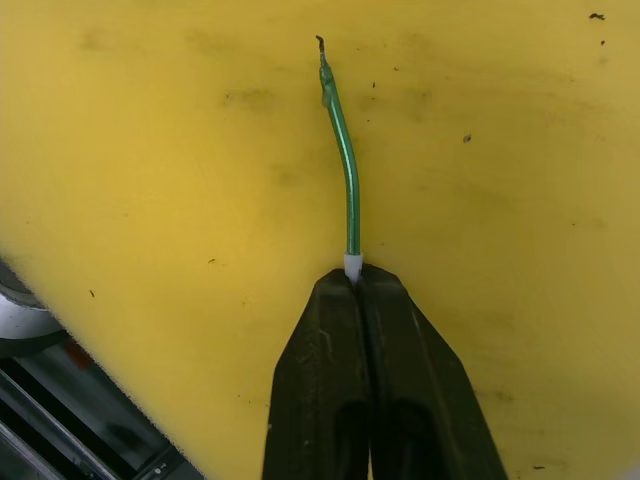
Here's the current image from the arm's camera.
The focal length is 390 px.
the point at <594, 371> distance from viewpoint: 98 mm
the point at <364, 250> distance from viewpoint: 97 mm
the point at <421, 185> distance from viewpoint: 95 mm
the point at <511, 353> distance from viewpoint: 98 mm
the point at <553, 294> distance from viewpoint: 96 mm
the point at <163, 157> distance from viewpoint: 99 mm
